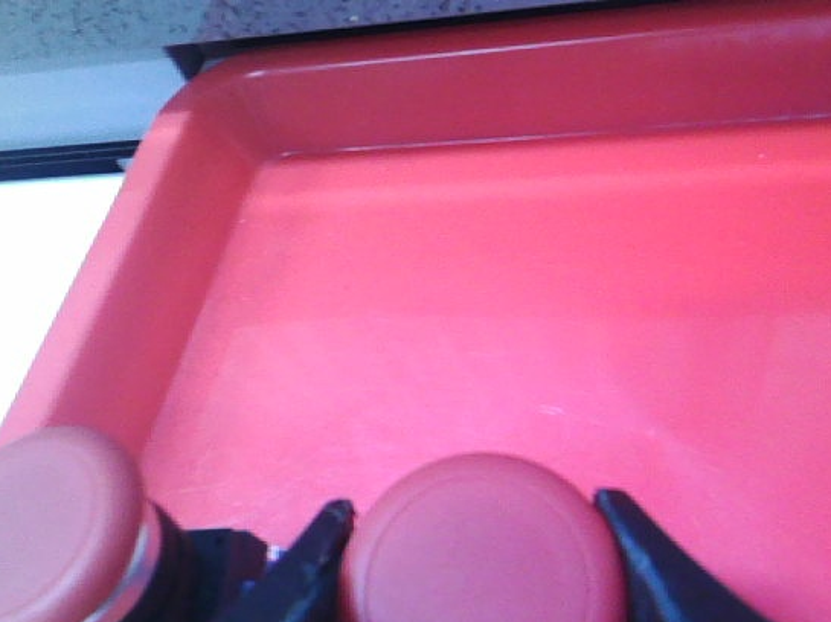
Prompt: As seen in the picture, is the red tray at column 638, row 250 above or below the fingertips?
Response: In the picture, the red tray at column 638, row 250 is above the fingertips.

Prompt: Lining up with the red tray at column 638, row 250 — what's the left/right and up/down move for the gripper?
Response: The move is 4.6 centimeters to the right and 2.0 centimeters up.

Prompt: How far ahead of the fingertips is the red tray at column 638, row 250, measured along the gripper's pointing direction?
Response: About 12.0 centimeters along the axis.

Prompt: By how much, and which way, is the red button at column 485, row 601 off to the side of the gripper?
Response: 0.1 centimeters to the left, roughly.

